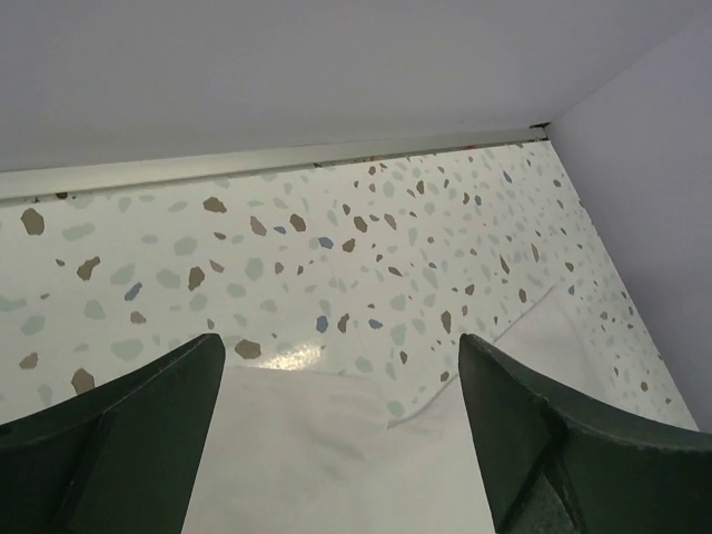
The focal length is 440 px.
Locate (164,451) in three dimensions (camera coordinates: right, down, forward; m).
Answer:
(-0.047, 0.043, 0.102)

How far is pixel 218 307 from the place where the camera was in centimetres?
34.6

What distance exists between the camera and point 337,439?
0.359 metres

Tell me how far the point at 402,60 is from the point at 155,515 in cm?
38.4

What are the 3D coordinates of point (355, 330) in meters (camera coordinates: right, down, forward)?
(-0.007, 0.056, 0.404)

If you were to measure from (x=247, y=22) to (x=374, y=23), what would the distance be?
10.0 cm

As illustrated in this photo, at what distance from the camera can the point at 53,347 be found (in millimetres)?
281

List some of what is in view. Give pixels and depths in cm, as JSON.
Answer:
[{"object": "cloth", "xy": [334, 456], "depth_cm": 35.2}, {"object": "metal rail", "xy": [278, 156], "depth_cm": 42.9}]

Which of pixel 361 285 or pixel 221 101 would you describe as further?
pixel 361 285

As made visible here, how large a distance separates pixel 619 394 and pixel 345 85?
0.533 m

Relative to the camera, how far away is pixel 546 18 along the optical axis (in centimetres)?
42.0

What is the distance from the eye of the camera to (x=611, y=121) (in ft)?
2.311

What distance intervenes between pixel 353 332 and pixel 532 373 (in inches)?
11.92

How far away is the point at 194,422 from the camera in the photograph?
12.1 cm

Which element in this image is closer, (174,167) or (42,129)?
(42,129)

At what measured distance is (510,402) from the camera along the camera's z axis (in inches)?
3.88

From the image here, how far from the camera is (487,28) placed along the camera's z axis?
1.289 feet

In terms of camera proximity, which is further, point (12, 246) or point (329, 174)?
point (329, 174)
